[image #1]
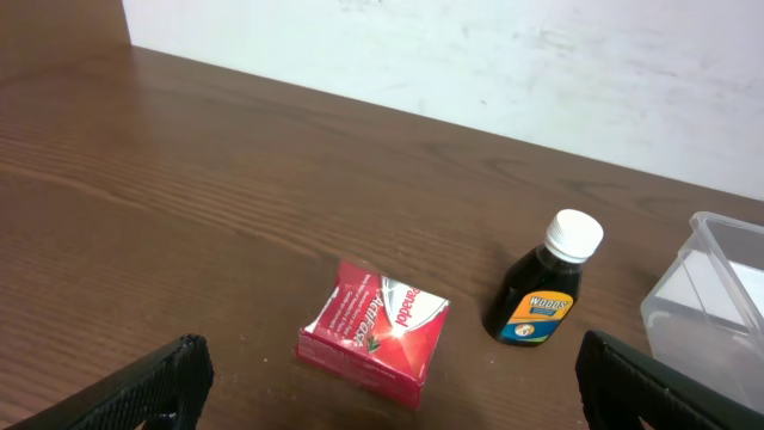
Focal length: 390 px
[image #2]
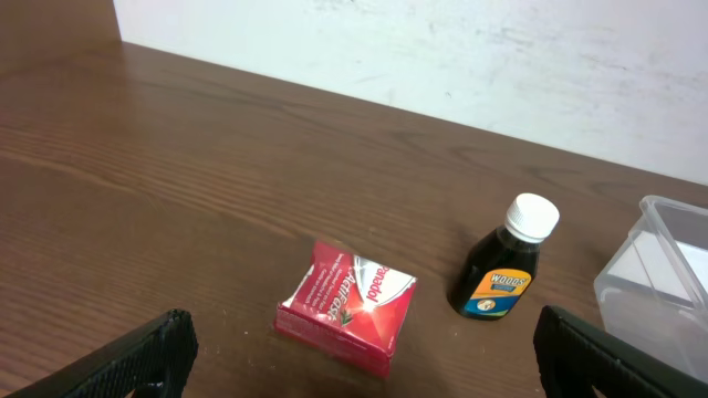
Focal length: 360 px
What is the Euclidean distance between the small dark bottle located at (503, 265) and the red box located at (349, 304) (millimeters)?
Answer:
Approx. 114 mm.
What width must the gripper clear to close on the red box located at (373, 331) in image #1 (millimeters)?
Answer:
Approx. 75 mm.
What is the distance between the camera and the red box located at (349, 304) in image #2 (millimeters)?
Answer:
Approx. 247 mm.
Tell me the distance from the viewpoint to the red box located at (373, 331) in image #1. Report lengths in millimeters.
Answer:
Approx. 246 mm.
